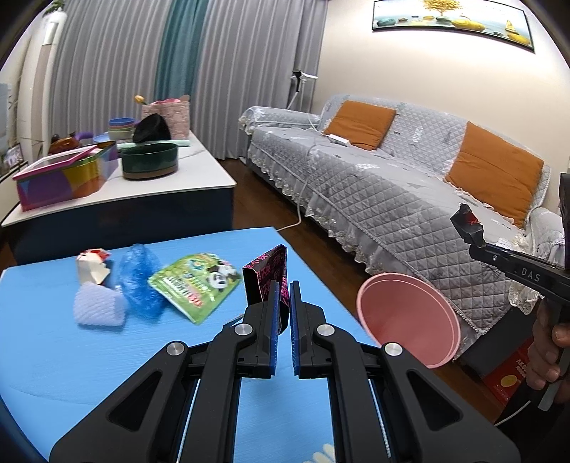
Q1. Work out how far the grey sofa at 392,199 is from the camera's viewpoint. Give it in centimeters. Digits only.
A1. 66.9

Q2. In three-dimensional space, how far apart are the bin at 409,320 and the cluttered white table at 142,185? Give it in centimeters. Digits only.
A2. 67.9

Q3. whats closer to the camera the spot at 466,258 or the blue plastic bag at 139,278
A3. blue plastic bag at 139,278

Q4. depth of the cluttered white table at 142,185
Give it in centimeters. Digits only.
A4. 35.9

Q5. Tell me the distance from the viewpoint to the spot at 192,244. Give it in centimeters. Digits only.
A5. 38.9

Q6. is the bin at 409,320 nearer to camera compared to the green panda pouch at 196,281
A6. No.

